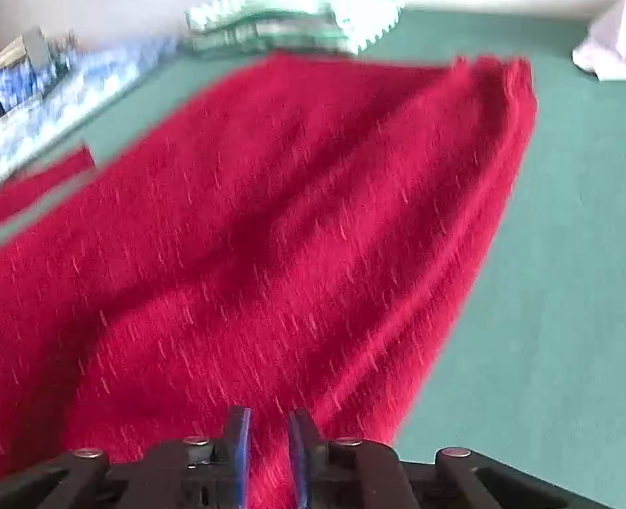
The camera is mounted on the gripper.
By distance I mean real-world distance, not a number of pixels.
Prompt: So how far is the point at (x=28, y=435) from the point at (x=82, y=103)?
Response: 61.2 cm

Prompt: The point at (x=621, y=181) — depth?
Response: 27.4 cm

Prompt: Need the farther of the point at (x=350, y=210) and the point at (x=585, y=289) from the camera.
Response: the point at (x=350, y=210)

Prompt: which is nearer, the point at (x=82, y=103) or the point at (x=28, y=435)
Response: the point at (x=28, y=435)

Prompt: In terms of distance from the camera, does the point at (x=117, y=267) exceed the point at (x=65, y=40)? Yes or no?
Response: no

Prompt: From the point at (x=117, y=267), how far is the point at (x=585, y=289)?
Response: 27.3 cm

